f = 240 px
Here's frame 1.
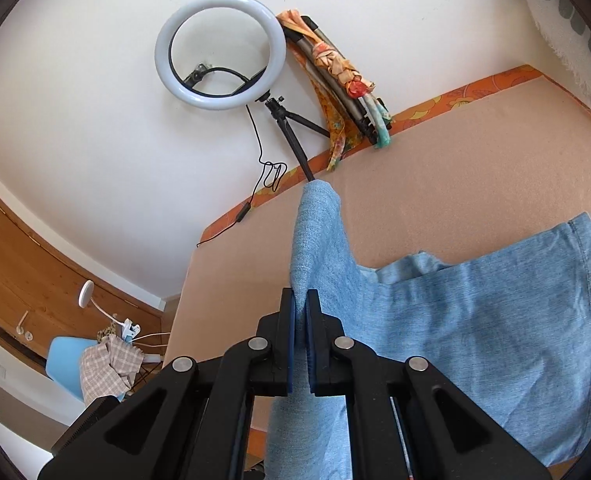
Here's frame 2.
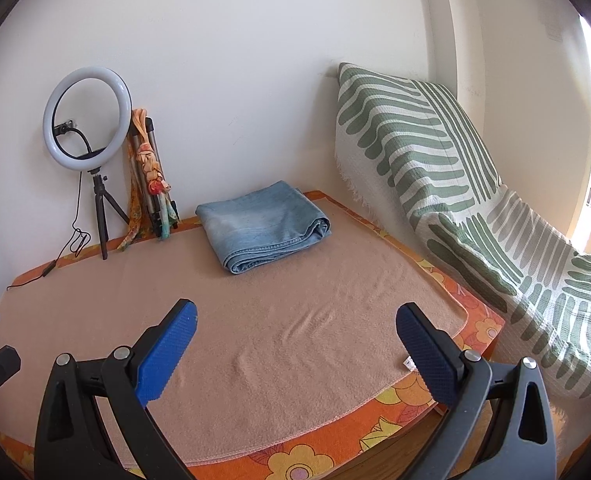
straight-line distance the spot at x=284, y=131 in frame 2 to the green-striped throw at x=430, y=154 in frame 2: 16.6 inches
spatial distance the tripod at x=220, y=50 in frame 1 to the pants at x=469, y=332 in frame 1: 24.5 inches
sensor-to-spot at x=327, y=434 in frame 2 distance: 7.4 inches
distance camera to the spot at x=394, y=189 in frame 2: 22.2 inches
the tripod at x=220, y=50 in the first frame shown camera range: 14.6 inches
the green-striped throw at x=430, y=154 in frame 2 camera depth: 21.8 inches
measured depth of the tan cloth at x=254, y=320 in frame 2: 13.1 inches
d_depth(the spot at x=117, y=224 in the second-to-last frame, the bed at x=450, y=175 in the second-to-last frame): 23.9 inches
